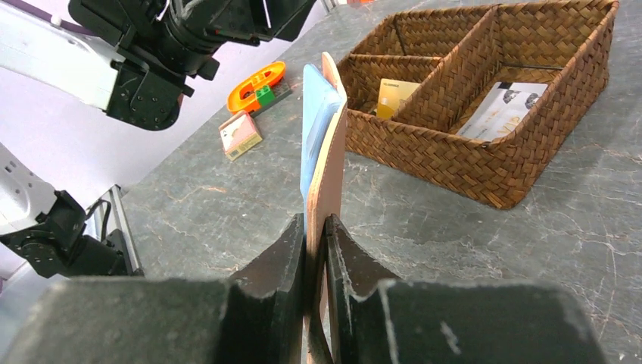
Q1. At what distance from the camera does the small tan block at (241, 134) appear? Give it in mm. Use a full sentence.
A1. The estimated depth of the small tan block at (241, 134) from the camera is 569 mm.

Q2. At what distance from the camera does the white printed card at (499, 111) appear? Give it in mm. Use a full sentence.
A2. The estimated depth of the white printed card at (499, 111) from the camera is 348 mm.

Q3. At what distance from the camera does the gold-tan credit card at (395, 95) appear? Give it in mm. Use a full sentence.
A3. The estimated depth of the gold-tan credit card at (395, 95) from the camera is 406 mm.

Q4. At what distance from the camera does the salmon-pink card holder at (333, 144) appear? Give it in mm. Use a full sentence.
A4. The estimated depth of the salmon-pink card holder at (333, 144) from the camera is 129 mm.

